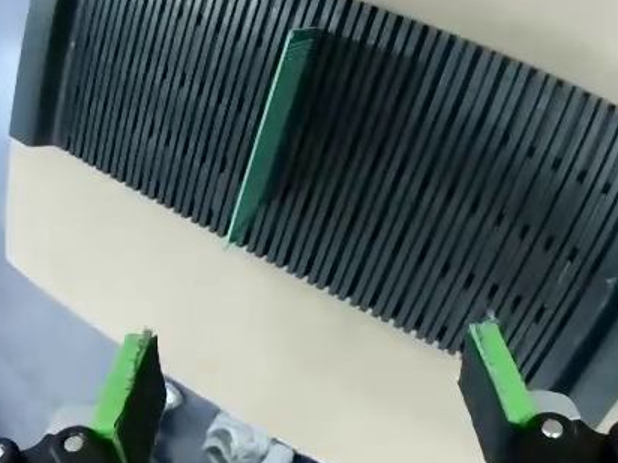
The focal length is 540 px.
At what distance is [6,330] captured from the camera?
223.2cm

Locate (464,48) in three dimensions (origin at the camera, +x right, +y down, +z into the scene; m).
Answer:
(0.086, -0.101, 0.282)

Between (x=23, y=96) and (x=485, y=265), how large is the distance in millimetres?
365

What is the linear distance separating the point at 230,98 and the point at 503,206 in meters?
0.184

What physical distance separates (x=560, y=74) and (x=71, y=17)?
0.349m

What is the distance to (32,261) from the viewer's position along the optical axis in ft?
1.664

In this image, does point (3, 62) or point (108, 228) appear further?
point (3, 62)

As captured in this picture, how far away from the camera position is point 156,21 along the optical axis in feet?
1.128

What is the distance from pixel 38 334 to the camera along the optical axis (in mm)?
2125

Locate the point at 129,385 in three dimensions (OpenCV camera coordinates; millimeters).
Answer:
(-40, 35, 114)

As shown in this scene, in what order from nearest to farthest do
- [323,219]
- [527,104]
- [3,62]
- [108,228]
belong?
[527,104] < [323,219] < [108,228] < [3,62]

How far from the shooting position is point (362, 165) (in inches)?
12.73

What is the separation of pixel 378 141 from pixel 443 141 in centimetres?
3.8

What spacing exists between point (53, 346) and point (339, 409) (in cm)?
206.2

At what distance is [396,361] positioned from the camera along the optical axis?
0.359 meters

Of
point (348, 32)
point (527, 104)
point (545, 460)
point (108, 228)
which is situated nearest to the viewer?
point (545, 460)

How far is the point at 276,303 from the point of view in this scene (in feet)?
1.280

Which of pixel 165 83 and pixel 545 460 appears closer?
pixel 545 460

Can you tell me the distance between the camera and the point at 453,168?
301 millimetres

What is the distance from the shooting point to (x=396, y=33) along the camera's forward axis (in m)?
0.292

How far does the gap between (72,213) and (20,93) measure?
0.392 feet

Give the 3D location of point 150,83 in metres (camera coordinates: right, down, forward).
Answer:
(-0.111, -0.103, 0.360)

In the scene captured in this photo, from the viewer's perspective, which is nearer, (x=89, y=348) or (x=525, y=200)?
(x=525, y=200)
